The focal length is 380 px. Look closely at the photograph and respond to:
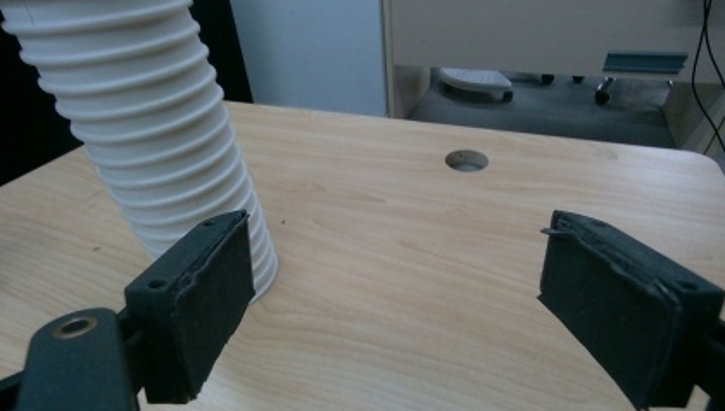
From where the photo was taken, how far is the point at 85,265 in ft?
1.149

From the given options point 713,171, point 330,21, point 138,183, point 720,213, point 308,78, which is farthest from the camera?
point 308,78

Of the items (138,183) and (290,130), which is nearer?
(138,183)

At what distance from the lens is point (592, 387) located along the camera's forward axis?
222 mm

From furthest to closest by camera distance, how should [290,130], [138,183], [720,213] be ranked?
[290,130], [720,213], [138,183]

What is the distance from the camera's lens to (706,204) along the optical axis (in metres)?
0.339

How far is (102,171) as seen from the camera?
215 mm

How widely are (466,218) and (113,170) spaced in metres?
0.280

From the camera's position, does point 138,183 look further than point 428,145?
No

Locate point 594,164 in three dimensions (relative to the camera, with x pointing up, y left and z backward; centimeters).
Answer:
(4.4, -25.1, -40.3)

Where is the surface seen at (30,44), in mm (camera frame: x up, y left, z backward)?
(75, 155, -175)

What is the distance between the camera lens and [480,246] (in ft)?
1.059

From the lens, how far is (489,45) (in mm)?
1387

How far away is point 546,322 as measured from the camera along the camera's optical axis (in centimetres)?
26.0

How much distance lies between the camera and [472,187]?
392mm

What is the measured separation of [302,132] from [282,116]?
0.238 ft

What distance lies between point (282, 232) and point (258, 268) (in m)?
0.077

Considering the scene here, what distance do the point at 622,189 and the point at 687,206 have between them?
5.2 cm

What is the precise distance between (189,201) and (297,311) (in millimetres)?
117

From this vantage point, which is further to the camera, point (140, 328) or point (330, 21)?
point (330, 21)

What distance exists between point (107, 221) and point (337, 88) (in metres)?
1.435

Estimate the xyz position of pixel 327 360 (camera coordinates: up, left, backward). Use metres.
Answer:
(-0.104, 0.024, -0.252)

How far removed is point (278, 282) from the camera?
31.2cm
